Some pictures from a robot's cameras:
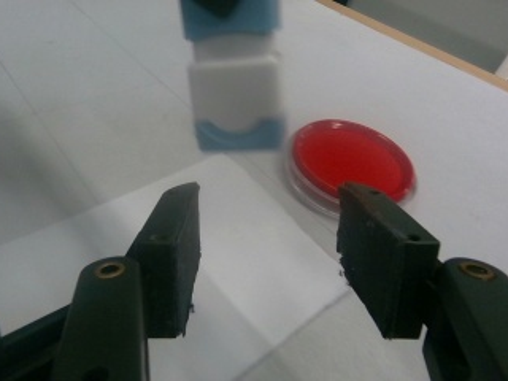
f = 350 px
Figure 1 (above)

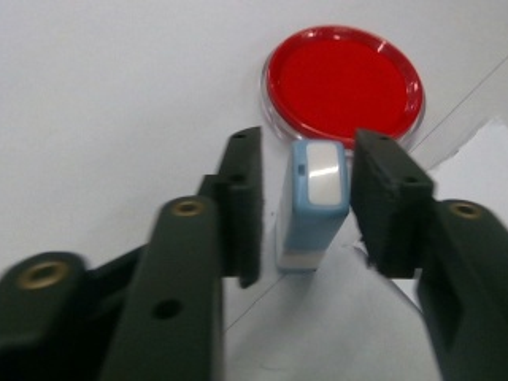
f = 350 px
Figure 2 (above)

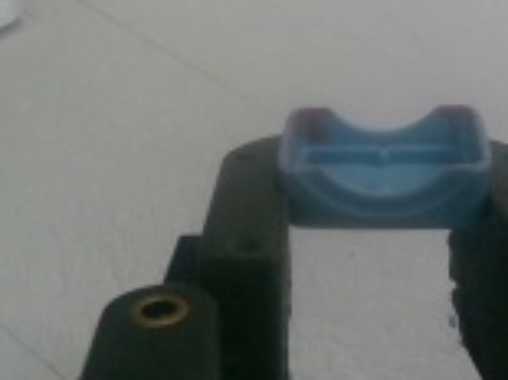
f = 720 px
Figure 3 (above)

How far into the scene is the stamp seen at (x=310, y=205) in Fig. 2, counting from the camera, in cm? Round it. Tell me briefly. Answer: 8 centimeters.
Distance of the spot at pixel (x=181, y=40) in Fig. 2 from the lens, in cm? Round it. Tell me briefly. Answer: That's 19 centimeters.
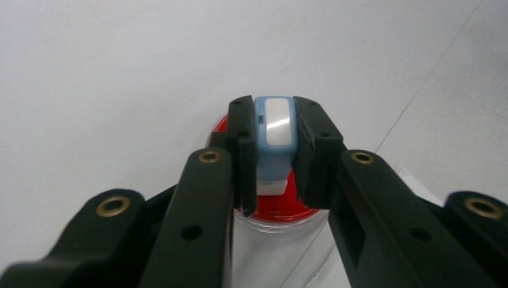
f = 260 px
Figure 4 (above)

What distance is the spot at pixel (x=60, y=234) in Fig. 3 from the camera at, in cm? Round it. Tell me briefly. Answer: I'd say 17 centimeters.
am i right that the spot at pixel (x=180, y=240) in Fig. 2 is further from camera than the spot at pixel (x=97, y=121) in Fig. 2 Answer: No.
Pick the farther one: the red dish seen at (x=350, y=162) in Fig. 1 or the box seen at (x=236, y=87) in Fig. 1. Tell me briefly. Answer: Farther: the red dish
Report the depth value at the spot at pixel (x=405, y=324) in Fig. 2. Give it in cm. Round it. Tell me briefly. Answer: Looks like 12 centimeters.
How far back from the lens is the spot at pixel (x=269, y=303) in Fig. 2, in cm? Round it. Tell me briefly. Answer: I'd say 13 centimeters.
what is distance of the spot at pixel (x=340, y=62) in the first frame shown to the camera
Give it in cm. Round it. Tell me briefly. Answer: Depth: 34 centimeters.
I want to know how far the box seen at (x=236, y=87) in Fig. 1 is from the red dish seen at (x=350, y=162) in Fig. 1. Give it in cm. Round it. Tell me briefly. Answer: Estimated: 14 centimeters.
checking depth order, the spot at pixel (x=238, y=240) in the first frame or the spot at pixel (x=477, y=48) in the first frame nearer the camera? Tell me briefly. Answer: That's the spot at pixel (x=238, y=240) in the first frame.
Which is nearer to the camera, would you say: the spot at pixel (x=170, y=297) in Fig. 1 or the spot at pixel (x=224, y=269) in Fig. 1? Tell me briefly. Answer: The spot at pixel (x=170, y=297) in Fig. 1 is closer to the camera.
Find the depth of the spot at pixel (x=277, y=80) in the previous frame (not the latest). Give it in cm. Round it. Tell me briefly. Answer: Roughly 22 centimeters from the viewpoint.
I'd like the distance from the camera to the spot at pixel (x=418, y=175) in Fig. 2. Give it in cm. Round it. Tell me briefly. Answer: 7 centimeters.
